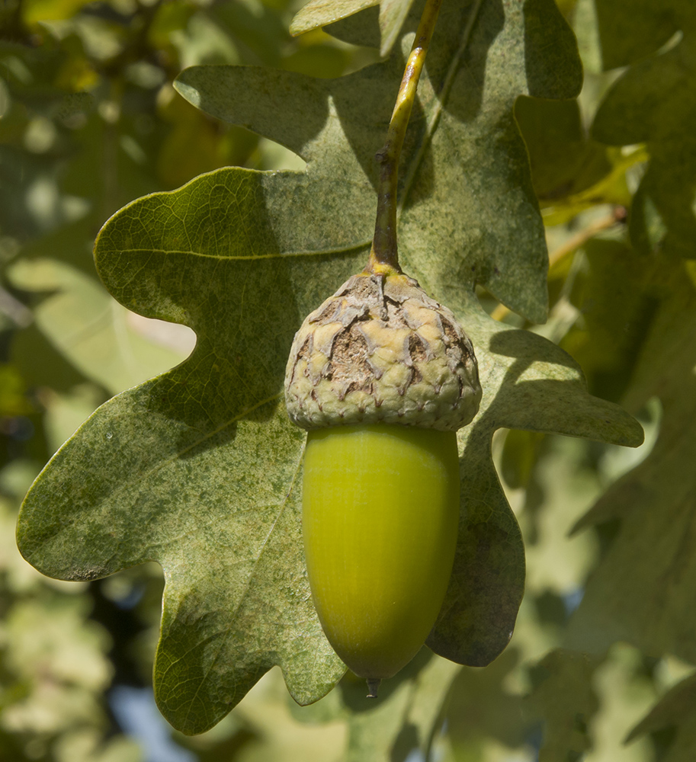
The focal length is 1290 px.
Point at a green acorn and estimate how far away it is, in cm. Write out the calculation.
Pixel: (380, 462)
Edges: (373, 693), (386, 273)
Apparent size = sqrt((386 - 373)^2 + (693 - 273)^2) = 420 px
True size: about 3.8 cm
Distance = focal length * true size / apparent size = 1290 * 3.8 / 420 = 11.7 cm
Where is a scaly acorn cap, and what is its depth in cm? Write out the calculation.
Pixel: (381, 360)
Edges: (290, 356), (476, 363)
Apparent size = sqrt((476 - 290)^2 + (363 - 356)^2) = 186 px
True size: about 1.7 cm
Distance = focal length * true size / apparent size = 1290 * 1.7 / 186 = 11.8 cm
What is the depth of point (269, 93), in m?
0.145
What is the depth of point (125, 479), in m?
0.129
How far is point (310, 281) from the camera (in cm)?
13.7
